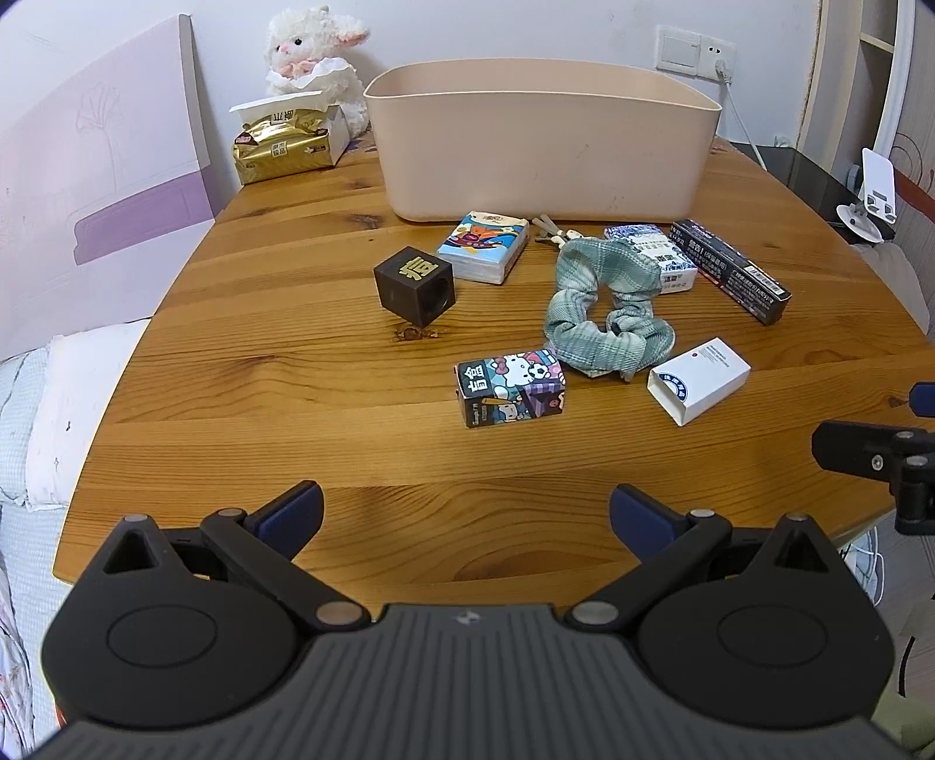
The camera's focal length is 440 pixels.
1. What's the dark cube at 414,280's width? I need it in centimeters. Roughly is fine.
5
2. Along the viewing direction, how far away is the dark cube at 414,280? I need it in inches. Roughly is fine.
10
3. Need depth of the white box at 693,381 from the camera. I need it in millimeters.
214
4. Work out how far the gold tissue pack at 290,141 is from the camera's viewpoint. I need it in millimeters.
445
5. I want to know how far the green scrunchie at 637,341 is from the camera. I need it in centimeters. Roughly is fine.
22
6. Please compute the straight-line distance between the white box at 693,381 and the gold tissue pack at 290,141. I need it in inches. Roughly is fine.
20
